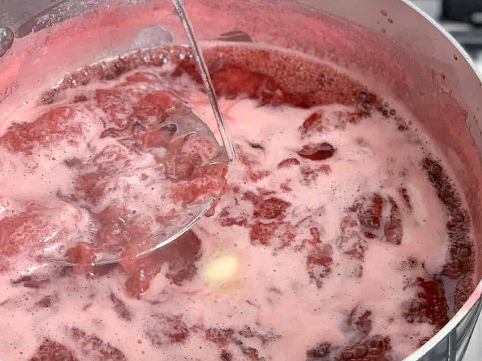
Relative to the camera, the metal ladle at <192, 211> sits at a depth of 58.9 cm.
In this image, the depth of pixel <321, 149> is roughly 62.6 cm.
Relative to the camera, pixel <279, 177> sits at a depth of 61.1 cm.
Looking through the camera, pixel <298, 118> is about 64.1 cm away.
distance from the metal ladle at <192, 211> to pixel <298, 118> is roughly 7.9 cm
